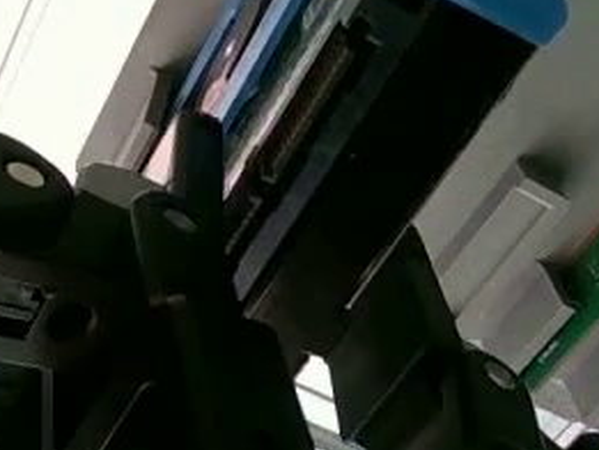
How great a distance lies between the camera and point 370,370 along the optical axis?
0.13 meters

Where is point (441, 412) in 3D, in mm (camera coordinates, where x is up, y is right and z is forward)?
(-24, 18, 117)

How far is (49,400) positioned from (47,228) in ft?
0.07

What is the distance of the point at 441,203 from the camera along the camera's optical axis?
0.29 m

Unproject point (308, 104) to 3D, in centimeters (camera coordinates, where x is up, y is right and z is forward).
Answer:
(1.6, 0.1, 12.0)

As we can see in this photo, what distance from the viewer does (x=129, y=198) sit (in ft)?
0.40

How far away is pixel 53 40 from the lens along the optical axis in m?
0.27

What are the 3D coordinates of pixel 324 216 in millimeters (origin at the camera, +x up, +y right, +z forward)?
(1, 3, 123)

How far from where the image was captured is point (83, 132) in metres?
0.28

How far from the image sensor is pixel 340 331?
137 millimetres

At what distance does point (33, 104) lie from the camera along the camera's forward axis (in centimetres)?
27.7

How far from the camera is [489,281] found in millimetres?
297

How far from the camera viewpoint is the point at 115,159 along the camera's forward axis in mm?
278

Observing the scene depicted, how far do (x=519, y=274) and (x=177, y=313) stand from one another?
0.740 ft

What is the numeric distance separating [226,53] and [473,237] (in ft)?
0.37
